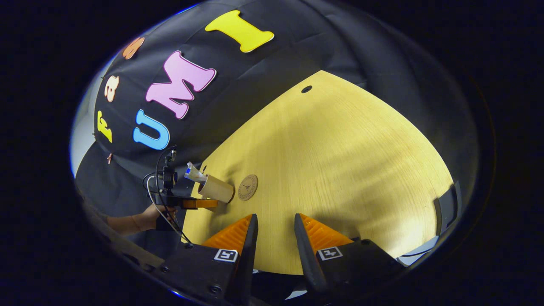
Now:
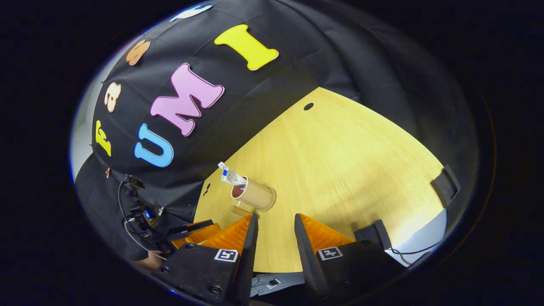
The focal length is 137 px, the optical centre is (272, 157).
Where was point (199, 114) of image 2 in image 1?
[191, 97]
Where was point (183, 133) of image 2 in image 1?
[178, 116]
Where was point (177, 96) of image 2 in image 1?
[169, 81]
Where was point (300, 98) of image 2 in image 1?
[300, 81]
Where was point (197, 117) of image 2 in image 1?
[190, 100]
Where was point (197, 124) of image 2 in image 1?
[191, 107]
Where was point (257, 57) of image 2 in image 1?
[251, 40]
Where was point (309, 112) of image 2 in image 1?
[306, 95]
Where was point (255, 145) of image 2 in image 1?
[249, 128]
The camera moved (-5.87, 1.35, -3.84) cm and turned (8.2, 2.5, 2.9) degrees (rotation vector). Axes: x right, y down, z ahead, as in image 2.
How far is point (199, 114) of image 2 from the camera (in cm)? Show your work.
Same point in image 1: (191, 97)
Lens distortion: too large to triangulate
Estimated depth: about 59.0 cm
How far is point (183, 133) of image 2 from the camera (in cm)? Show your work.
Same point in image 1: (178, 116)
Lens distortion: too large to triangulate
Estimated depth: about 64.0 cm
